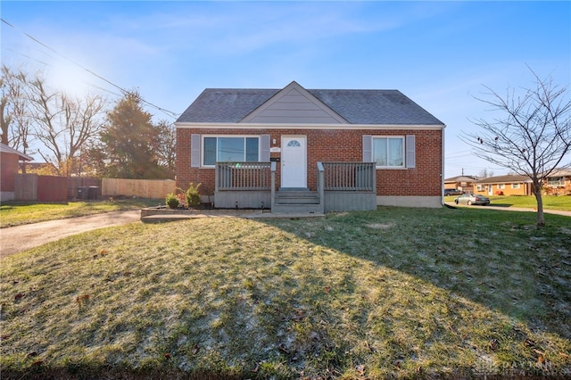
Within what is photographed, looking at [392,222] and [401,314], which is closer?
[401,314]

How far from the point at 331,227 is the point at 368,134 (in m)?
6.03

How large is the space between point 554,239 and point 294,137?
8.12 meters

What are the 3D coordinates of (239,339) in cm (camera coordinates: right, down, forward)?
(-48, 155, 296)

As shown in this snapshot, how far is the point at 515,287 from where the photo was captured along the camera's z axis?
3914 mm

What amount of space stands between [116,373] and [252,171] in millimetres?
7396

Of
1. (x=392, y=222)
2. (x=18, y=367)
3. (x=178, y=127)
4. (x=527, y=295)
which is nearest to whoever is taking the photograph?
(x=18, y=367)

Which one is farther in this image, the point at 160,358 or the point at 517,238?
the point at 517,238

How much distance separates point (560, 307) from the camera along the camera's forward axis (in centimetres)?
352

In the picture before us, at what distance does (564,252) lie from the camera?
4.83 m

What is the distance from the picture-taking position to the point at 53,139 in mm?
28234

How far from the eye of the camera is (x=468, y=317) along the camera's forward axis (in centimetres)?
330

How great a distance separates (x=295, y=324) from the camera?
3.16m

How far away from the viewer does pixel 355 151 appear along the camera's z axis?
1126 centimetres

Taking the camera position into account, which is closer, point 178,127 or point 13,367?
point 13,367

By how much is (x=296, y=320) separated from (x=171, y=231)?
13.8ft

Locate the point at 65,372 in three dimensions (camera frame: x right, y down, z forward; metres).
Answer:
(-2.03, 1.68, 2.64)

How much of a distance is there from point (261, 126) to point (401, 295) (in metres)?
8.77

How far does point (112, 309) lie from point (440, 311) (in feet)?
12.7

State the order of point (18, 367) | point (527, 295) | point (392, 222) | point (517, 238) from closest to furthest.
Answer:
point (18, 367)
point (527, 295)
point (517, 238)
point (392, 222)

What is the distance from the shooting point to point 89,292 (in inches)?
147

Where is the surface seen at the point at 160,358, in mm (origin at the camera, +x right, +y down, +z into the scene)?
(-1197, 1606, 2729)

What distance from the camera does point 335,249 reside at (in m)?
5.16
